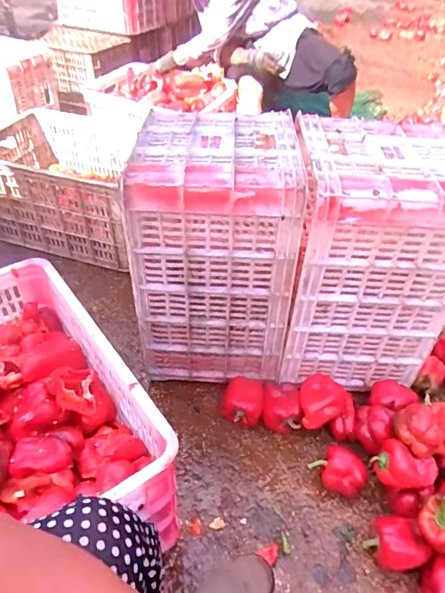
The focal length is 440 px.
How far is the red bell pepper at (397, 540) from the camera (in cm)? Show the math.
Edges: (363, 548), (430, 548)
Physical span ≈ 11.0 cm
Apparent span = 430 − 363 = 67 px
Distance from the camera = focal length × physical span ÷ apparent span = 440 × 11.0 ÷ 67 = 72.2 cm
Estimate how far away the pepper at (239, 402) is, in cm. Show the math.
Edges: (243, 377), (243, 426)
Physical span ≈ 10.4 cm
Apparent span = 426 − 377 = 49 px
Distance from the camera = focal length × physical span ÷ apparent span = 440 × 10.4 ÷ 49 = 93.4 cm
